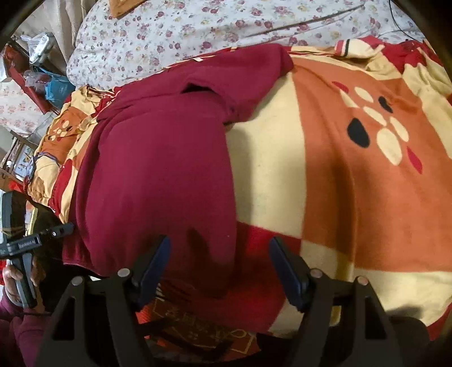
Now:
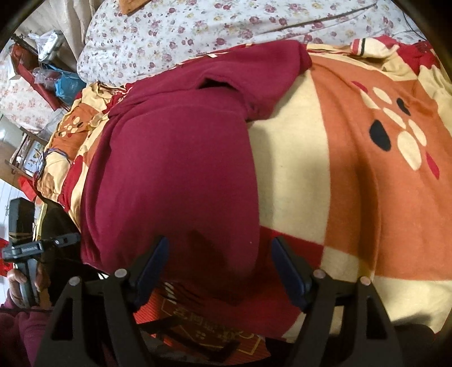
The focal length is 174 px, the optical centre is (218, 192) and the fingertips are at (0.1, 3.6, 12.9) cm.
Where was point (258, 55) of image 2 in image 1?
[240, 59]
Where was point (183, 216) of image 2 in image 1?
[167, 214]
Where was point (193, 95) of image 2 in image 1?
[176, 100]
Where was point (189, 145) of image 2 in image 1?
[172, 148]
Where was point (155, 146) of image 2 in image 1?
[140, 149]
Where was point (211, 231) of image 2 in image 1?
[192, 228]
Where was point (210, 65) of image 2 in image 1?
[194, 70]
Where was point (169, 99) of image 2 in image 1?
[155, 103]
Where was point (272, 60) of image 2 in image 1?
[253, 64]
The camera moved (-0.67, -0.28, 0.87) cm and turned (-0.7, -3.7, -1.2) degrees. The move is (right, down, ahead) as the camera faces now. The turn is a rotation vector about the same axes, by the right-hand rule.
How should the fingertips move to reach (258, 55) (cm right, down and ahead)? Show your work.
Same point in image 1: (240, 59)
Lens distortion: too large to triangulate
Estimated depth ≈ 16.5 cm
Right of the camera ≈ 5.1 cm
Down from the camera ≈ -17.6 cm
From the fingertips = (right, down, depth) - fingertips = (5.1, -17.6, 16.5) - (0.1, 3.6, 12.9) = (5.0, -21.2, 3.6) cm
If I closed now, would that point be between the fingertips? no
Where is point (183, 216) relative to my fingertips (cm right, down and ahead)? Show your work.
Same point in image 1: (167, 214)
Lens distortion: small
Without the rotation = (167, 214) rotated by (0.7, 3.7, 1.2) degrees = (179, 211)
Shift in y = 211 - 216 = -5 px, too small to triangulate
Estimated depth ≈ 13.7 cm
Right of the camera = (x - centre x) · depth / focal length = (183 - 218) · 13.7 / 174 = -2.8 cm
Down from the camera = (y - centre y) · depth / focal length = (216 - 192) · 13.7 / 174 = 1.9 cm
From the fingertips = (right, down, depth) - fingertips = (-2.8, 1.9, 13.7) - (0.1, 3.6, 12.9) = (-2.9, -1.7, 0.8) cm
If I closed now, would that point be between the fingertips? maybe
